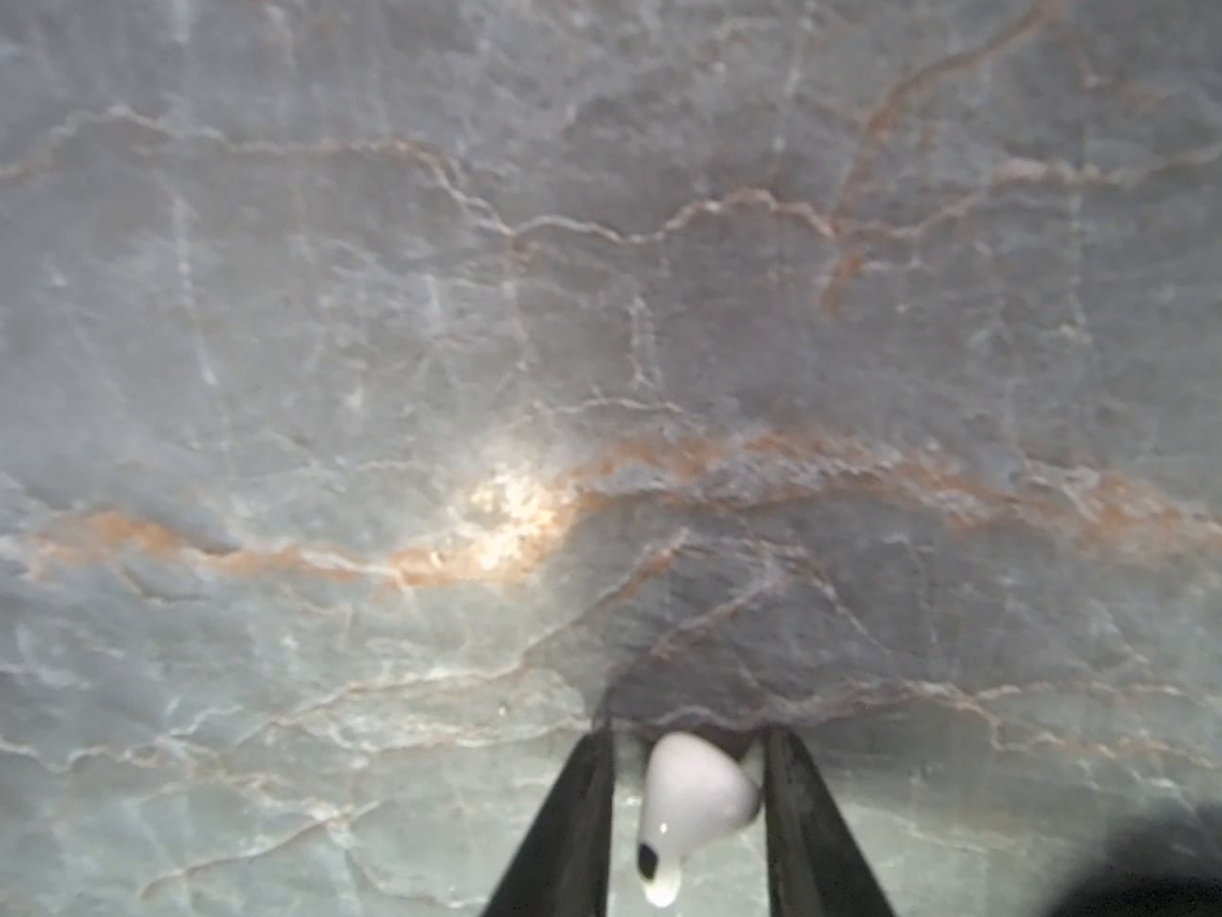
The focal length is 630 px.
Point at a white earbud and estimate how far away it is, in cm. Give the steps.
Pixel: (692, 795)
Edge pixels: (637, 850), (729, 755)
Apparent span = sqrt((729 - 637)**2 + (850 - 755)**2) = 132 px
Real span ~ 1.9 cm
Distance from the camera = focal length * real span / apparent span = 630 * 1.9 / 132 = 9.1 cm
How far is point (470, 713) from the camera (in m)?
0.10
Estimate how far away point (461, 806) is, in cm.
10.3
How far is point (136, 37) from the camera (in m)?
0.07
